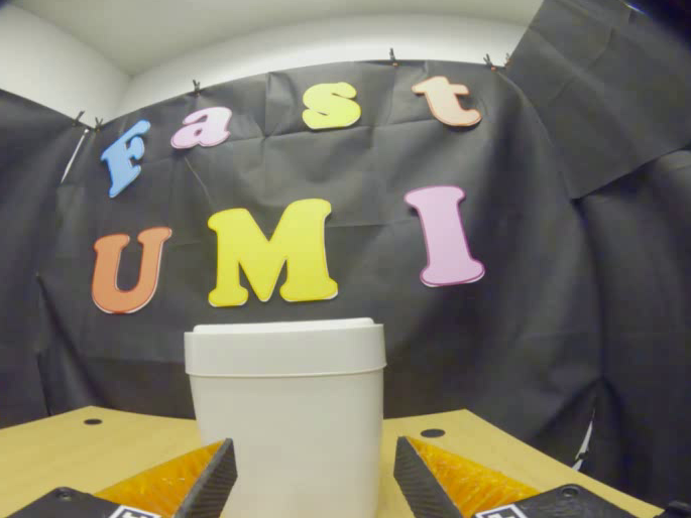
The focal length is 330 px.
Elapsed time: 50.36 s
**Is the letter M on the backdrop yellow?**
Yes, it's yellow.

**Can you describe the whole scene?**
A white container with a lid stands on a light wooden table, between the two orange and black fingers of a gripper. Behind it, a black cloth backdrop is clipped up and decorated with large, colourful letters. Pale wall and ceiling show above the cloth.

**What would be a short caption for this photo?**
Gripper facing a white bin

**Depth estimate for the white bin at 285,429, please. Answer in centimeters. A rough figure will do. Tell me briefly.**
Somewhere near 25 centimeters.

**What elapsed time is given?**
50.36 s

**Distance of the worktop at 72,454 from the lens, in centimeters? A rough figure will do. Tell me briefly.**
Approximately 35 centimeters.

